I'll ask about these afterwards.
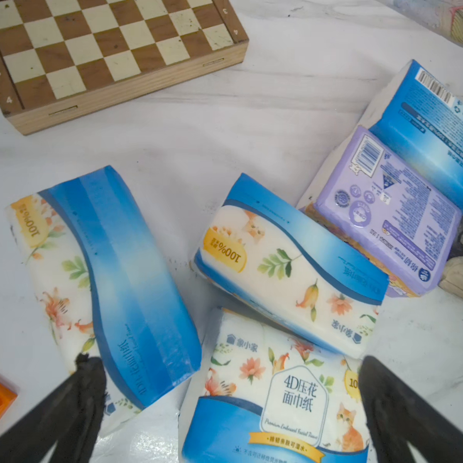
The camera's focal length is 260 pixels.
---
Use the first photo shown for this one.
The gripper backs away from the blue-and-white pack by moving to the left.
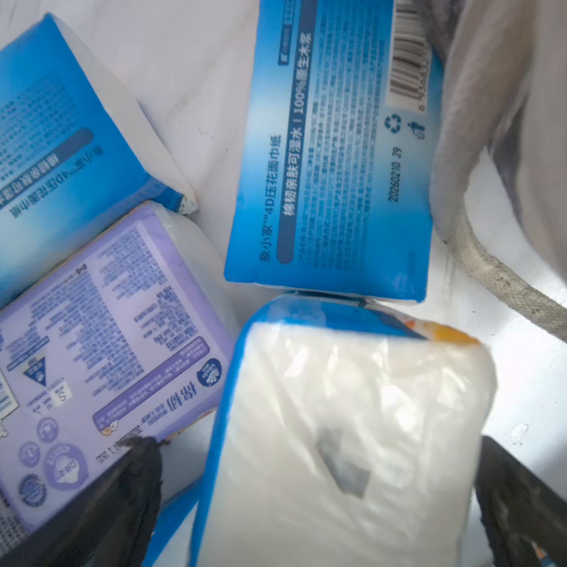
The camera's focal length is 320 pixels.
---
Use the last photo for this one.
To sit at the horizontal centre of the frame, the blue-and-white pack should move right.
